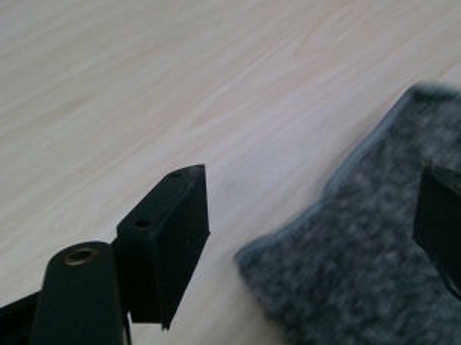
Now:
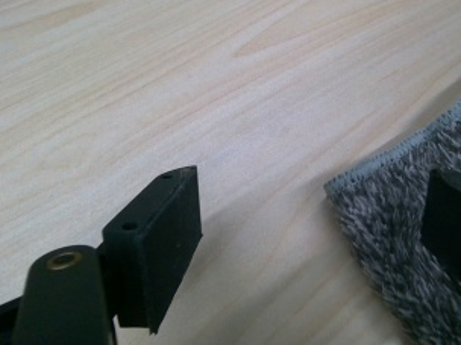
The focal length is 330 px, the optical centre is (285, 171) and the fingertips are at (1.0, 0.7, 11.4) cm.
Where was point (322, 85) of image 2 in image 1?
[258, 145]
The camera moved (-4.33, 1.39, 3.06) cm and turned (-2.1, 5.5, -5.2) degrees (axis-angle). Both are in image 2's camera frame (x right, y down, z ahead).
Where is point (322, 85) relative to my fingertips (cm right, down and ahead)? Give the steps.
In image 1: (258, 145)
Lens distortion: small
Corrected for the turn = (258, 145) rotated by (2.1, -5.5, 5.2) degrees = (229, 129)
Shift in x = 229 - 322 = -93 px
Pixels from centre = 229 - 285 = -56 px
Depth = (focal length · move right - pixels from centre · move ahead) / shift = (330 · (-4.33) - (-56) · 3.06) / (-93) = (-1428.9 - (-171.36)) / (-93) = -1257.54 / (-93) = 13.5 cm
Right of the camera = (x - centre x) · depth / focal length = (322 - 285) · 13.5 / 330 = 1.5 cm
Down from the camera = (y - centre y) · depth / focal length = (85 - 171) · 13.5 / 330 = -3.5 cm
From the fingertips = (right, down, depth) - fingertips = (1.5, -3.5, 13.5) - (1.0, 0.7, 11.4) = (0.5, -4.2, 2.1) cm
If I closed now, would that point be between the fingertips? no
